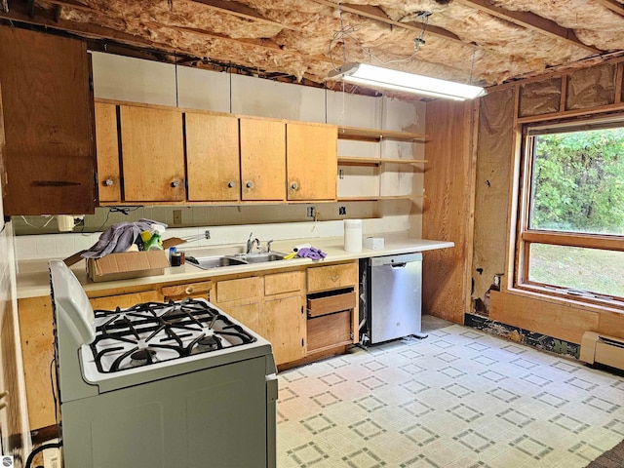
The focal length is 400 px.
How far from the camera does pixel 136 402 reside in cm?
104

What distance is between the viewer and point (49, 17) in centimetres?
244

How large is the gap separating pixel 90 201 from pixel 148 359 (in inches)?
36.5

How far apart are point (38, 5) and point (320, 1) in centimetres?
163

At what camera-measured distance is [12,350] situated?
1505 mm

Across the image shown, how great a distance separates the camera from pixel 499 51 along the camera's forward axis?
9.76ft

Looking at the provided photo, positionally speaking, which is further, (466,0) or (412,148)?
(412,148)

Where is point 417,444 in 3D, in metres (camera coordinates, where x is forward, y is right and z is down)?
(2.29, 0.61, 1.20)

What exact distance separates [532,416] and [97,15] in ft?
12.1

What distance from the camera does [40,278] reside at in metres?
2.35

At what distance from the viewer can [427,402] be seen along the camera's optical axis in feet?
8.97

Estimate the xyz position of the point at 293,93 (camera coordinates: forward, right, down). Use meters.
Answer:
(3.80, -0.17, -1.34)

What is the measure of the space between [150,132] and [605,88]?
3553 mm

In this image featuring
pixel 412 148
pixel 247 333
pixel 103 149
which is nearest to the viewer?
pixel 247 333

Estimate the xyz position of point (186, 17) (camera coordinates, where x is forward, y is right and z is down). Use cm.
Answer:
(246, -77, -133)

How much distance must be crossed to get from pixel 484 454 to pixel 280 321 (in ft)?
5.19

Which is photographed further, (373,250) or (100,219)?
(373,250)

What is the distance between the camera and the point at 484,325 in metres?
4.12

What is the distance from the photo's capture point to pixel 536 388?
2.93 m

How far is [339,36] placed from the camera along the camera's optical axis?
107 inches

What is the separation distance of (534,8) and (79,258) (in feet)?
9.70

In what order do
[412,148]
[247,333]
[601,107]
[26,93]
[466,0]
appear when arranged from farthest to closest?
[412,148] → [601,107] → [466,0] → [26,93] → [247,333]
